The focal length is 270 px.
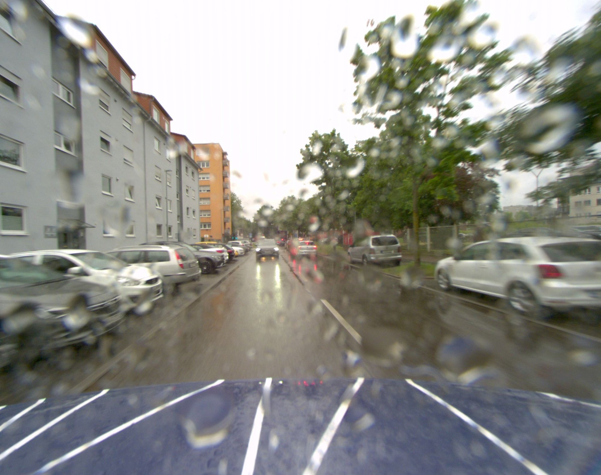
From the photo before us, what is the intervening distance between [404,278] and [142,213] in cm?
2021

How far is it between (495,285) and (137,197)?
22.6 meters

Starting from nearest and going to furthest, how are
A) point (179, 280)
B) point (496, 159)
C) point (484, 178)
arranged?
point (179, 280), point (496, 159), point (484, 178)

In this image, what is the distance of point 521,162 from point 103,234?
21.0 meters

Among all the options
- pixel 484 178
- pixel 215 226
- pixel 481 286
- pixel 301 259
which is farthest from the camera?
pixel 215 226

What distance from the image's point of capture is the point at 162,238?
82.3ft

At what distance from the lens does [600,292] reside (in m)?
5.09

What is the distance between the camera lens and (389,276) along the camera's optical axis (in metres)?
11.3

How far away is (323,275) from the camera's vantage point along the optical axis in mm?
12343

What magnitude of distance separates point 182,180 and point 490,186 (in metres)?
29.7

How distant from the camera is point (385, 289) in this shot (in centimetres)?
1371

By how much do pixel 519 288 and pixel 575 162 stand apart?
30.9 feet

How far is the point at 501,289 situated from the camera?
6.08 meters

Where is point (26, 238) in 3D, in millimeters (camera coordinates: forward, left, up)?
(10431, 11880, -30)

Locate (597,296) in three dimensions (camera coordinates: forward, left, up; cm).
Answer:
(499, -472, -96)

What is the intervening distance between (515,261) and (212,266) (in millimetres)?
10791

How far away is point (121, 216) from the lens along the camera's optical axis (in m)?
17.9

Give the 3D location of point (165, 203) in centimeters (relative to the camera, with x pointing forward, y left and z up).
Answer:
(2610, 1381, 342)

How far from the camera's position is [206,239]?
2027 inches

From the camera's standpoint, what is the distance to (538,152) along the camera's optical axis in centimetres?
834

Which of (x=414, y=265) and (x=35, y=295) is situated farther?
(x=414, y=265)

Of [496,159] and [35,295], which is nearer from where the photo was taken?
[35,295]

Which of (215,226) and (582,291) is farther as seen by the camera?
(215,226)
